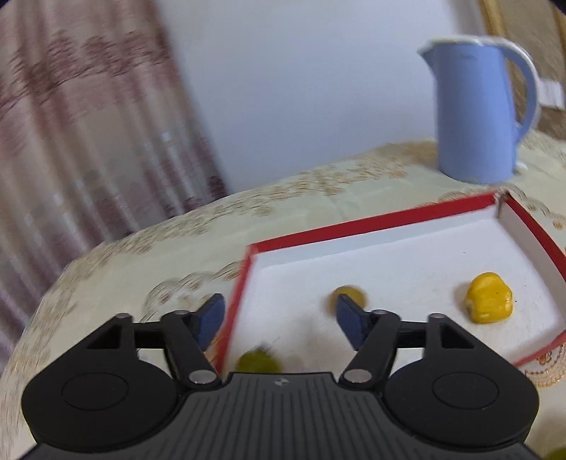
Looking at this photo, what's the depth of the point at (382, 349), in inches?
2.9
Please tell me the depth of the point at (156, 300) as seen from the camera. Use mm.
321
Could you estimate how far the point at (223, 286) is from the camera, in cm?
30.9
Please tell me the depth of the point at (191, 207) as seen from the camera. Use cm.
115.7
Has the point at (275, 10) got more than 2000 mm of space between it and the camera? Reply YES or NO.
NO
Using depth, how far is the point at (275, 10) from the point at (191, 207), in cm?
92.8
